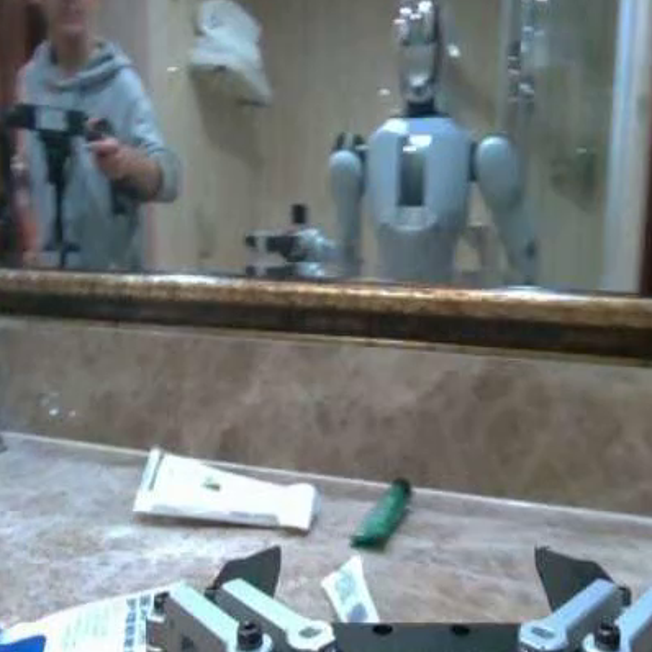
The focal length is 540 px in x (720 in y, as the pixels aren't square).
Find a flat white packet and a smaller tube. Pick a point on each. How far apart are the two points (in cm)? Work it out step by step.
Flat white packet: pixel (226, 490), depth ≈ 52.7 cm
Smaller tube: pixel (349, 595), depth ≈ 39.2 cm
Offset in the image plane ≈ 13.4 cm
Depth offset = 52.7 - 39.2 = 13.5 cm
Total distance = √(offset in the image plane² + depth offset²) = √(13.4² + 13.5²) = 19.0 cm
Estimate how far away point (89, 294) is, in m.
0.68
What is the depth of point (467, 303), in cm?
57.3
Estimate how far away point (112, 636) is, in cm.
34.1
